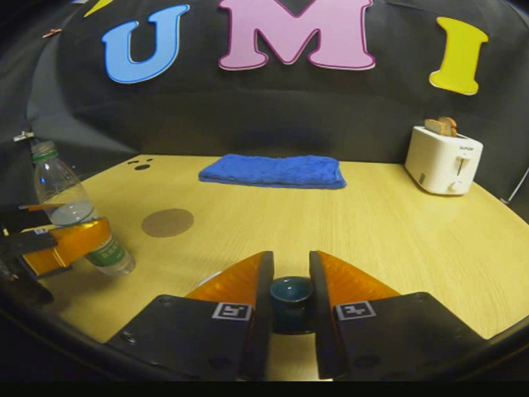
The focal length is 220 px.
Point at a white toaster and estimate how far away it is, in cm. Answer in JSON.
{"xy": [442, 155], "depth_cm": 41.2}
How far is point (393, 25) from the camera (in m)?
0.426
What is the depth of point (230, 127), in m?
0.636
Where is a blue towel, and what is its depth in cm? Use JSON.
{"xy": [308, 171], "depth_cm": 55.2}
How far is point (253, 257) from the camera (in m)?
0.134
